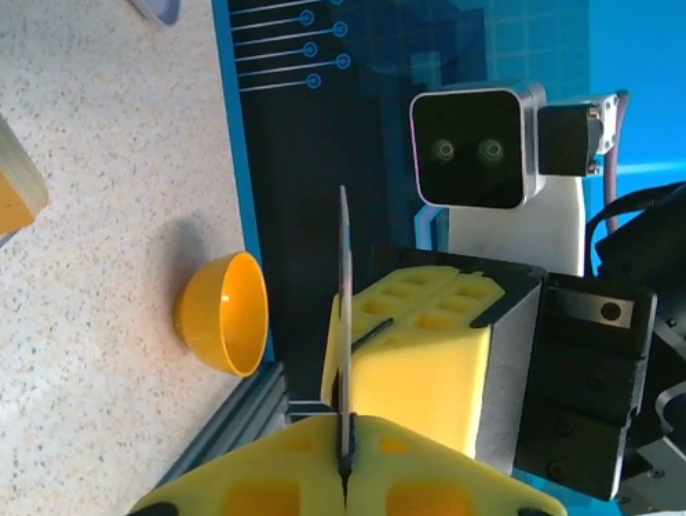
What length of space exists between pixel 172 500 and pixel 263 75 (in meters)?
0.66

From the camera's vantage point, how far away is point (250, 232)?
2.249 ft

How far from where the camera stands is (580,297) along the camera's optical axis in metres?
0.17

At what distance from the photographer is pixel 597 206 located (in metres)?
0.58

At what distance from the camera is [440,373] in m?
0.13

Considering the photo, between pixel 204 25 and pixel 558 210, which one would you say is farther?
pixel 204 25

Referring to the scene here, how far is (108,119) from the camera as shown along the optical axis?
396 mm

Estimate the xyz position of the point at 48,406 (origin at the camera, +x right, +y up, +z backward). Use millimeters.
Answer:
(-180, -91, -326)

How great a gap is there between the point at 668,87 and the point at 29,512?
67.8 centimetres

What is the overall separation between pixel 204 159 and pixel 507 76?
0.35 metres

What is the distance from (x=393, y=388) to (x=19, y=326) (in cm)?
26.5

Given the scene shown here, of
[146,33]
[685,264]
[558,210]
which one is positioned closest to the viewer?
[558,210]

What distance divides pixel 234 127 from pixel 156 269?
26.3 centimetres

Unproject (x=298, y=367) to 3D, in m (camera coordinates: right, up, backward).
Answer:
(-0.062, -0.152, -0.748)

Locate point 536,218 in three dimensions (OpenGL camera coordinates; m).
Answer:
(0.069, 0.014, -0.190)

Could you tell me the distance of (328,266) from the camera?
70.8cm

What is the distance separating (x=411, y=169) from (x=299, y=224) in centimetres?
16.1

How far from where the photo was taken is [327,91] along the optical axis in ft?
2.15

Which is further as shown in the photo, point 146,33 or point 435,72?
point 435,72

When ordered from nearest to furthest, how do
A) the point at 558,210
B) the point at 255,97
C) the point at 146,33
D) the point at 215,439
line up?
the point at 558,210, the point at 146,33, the point at 215,439, the point at 255,97

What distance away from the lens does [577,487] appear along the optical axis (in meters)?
0.17

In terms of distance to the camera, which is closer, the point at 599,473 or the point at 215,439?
the point at 599,473

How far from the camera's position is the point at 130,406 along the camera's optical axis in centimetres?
40.6
